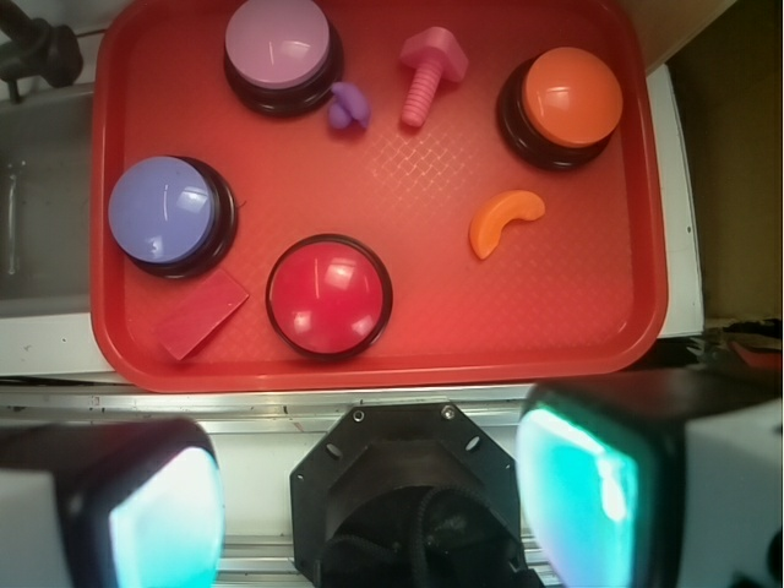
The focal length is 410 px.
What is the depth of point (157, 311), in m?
0.29
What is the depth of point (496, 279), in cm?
29.2
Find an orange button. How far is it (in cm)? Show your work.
Pixel: (562, 102)
Opposite edges: (535, 61), (608, 134)
Size in pixels = √((608 − 535)² + (134 − 61)²) = 103 px
Actual size ≈ 7.1 cm
Depth = focal length × actual size ÷ size in pixels = 410 × 7.1 ÷ 103 = 28.3 cm
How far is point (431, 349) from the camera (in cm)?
28.9
